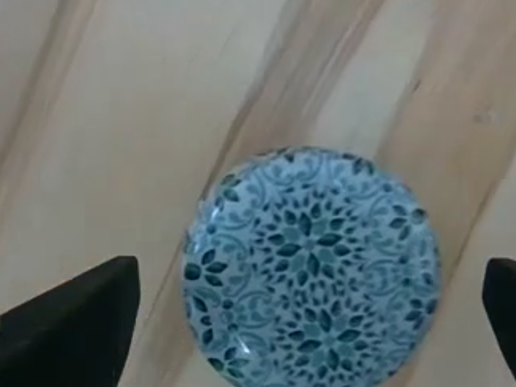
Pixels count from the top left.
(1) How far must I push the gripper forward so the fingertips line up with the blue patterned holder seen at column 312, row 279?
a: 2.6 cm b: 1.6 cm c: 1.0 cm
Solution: a
